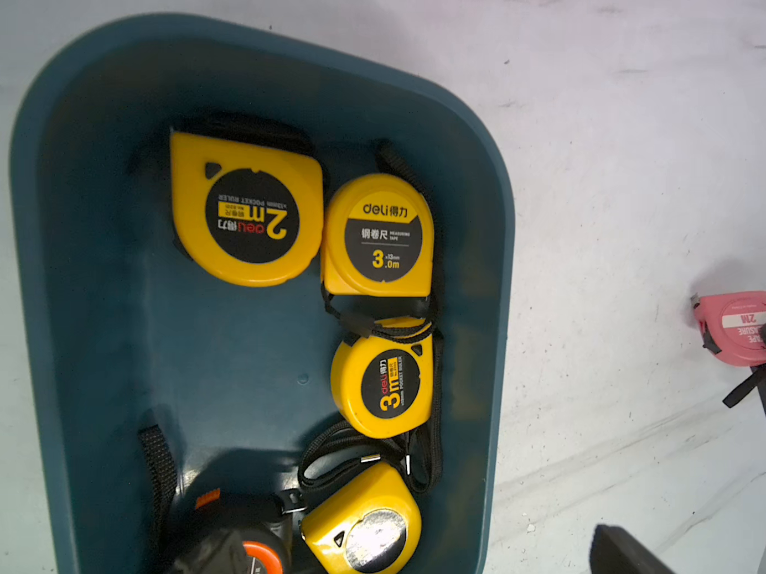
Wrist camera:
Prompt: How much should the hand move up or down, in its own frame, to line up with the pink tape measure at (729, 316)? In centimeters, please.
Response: 3.1 cm down

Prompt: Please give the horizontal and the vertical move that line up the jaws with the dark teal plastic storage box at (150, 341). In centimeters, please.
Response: 11.3 cm left; 0.9 cm up

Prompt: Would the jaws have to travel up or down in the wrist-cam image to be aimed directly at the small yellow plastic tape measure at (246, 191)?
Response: Up

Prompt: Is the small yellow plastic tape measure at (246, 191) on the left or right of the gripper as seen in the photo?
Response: Left

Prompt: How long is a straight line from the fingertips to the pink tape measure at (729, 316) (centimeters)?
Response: Around 32.3 cm

